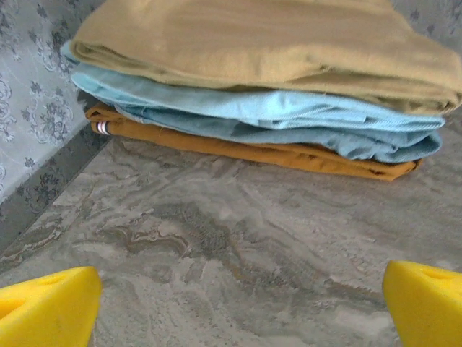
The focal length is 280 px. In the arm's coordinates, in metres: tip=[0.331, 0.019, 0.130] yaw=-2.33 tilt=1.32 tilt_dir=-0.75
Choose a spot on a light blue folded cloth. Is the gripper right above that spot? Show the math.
Light blue folded cloth: pixel (274, 113)
Going straight down, the gripper lands: below the image
Gap right in the image ≈ 0.032 m
Gap up in the image ≈ 0.181 m
Image right, in the arm's axes = (cos(yaw), sin(yaw)) = (cos(-2.33), sin(-2.33)) = (-0.688, -0.725)
Image up, in the arm's axes = (-sin(yaw), cos(yaw)) = (0.725, -0.688)
Move = gap right · image right + gap up · image up = 0.032 · (-0.688, -0.725) + 0.181 · (0.725, -0.688) = (0.109, -0.148) m
Goal = tip + move = (0.331, 0.019) + (0.109, -0.148) = (0.440, -0.129) m
Distance to move = √(0.109² + (-0.148)²) = 0.184 m
Lined up (within 0.02 m)? 0.184 ≥ 0.02, so no
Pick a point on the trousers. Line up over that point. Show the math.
Trousers: pixel (253, 36)
Going straight down, the gripper lands: below the image
Gap right in the image ≈ 0.015 m
Gap up in the image ≈ 0.229 m
Image right, in the arm's axes = (cos(yaw), sin(yaw)) = (cos(-2.33), sin(-2.33)) = (-0.688, -0.725)
Image up, in the arm's axes = (-sin(yaw), cos(yaw)) = (0.725, -0.688)
Move = gap right · image right + gap up · image up = 0.015 · (-0.688, -0.725) + 0.229 · (0.725, -0.688) = (0.156, -0.168) m
Goal = tip + move = (0.331, 0.019) + (0.156, -0.168) = (0.487, -0.149) m
Distance to move = √(0.156² + (-0.168)²) = 0.229 m
Lined up already (within 0.02 m)? 0.229 ≥ 0.02, so no
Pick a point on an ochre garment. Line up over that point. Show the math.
Ochre garment: pixel (289, 153)
Going straight down, the gripper lands: below the image
Gap right in the image ≈ 0.050 m
Gap up in the image ≈ 0.189 m
Image right, in the arm's axes = (cos(yaw), sin(yaw)) = (cos(-2.33), sin(-2.33)) = (-0.688, -0.725)
Image up, in the arm's axes = (-sin(yaw), cos(yaw)) = (0.725, -0.688)
Move = gap right · image right + gap up · image up = 0.050 · (-0.688, -0.725) + 0.189 · (0.725, -0.688) = (0.103, -0.166) m
Goal = tip + move = (0.331, 0.019) + (0.103, -0.166) = (0.434, -0.147) m
Distance to move = √(0.103² + (-0.166)²) = 0.195 m
Lined up already (within 0.02 m)? 0.195 ≥ 0.02, so no
